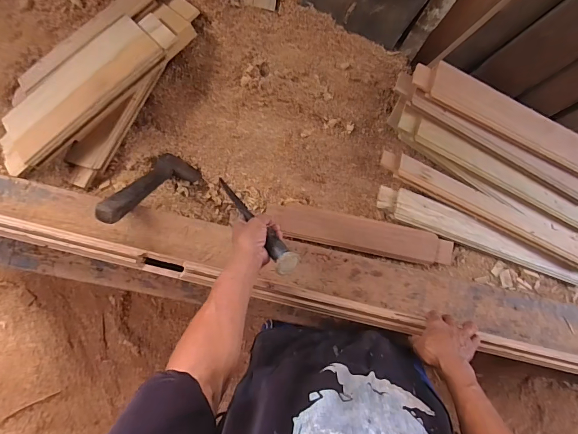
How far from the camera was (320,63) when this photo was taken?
96.7cm

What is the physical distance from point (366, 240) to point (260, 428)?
0.676 meters

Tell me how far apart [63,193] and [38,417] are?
1.012m

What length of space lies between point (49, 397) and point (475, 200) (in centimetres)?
157.7

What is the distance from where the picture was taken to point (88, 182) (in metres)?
0.873

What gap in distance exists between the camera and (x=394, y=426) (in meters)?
0.331

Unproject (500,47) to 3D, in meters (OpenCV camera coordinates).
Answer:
(0.533, -0.427, 0.841)

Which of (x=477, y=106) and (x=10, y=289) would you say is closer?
(x=477, y=106)

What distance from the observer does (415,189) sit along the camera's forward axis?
94.5 cm

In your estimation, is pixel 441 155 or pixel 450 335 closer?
pixel 450 335

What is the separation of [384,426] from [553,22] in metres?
0.917

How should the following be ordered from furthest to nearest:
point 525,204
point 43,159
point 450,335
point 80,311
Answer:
point 80,311 > point 525,204 > point 43,159 > point 450,335

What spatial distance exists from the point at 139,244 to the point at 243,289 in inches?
12.62

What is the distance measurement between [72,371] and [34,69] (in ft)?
3.330

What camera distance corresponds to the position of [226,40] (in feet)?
3.116

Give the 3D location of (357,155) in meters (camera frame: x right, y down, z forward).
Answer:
(0.197, -0.175, 0.976)

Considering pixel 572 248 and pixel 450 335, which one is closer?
pixel 450 335

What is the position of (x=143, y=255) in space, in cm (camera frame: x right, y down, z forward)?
(-26.6, 7.1, 66.6)

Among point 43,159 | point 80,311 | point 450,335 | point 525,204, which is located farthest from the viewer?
point 80,311

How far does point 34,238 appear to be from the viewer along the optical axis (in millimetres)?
661

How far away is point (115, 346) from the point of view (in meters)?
1.327

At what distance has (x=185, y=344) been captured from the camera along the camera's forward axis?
1.520ft

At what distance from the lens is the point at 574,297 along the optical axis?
98.5 cm
